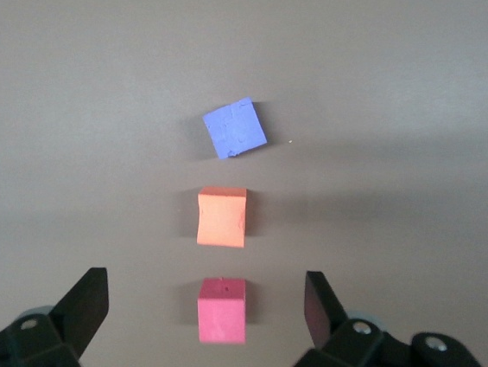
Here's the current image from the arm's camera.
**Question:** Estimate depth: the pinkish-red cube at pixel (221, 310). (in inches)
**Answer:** 16.7 in.

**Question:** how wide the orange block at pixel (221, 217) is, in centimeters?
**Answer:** 5.7 cm.

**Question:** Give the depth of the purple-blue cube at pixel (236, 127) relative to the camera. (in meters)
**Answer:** 0.399 m.

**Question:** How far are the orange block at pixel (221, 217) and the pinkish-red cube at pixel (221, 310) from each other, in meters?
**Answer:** 0.121 m.

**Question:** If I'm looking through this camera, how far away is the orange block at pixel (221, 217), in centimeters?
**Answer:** 40.9 cm.

